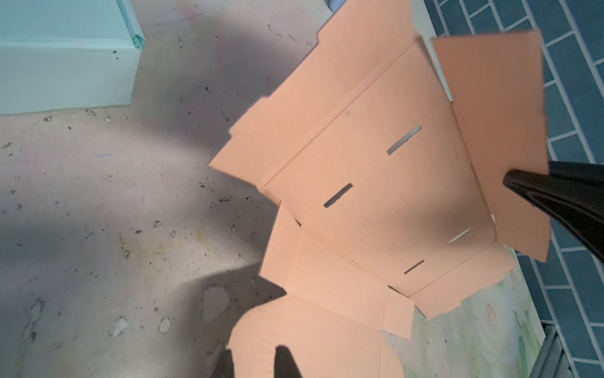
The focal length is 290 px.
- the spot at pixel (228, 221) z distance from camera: 0.196 m
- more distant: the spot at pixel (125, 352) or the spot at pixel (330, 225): the spot at pixel (330, 225)
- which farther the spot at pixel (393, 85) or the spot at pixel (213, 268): the spot at pixel (213, 268)
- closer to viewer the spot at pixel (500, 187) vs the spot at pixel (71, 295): the spot at pixel (71, 295)
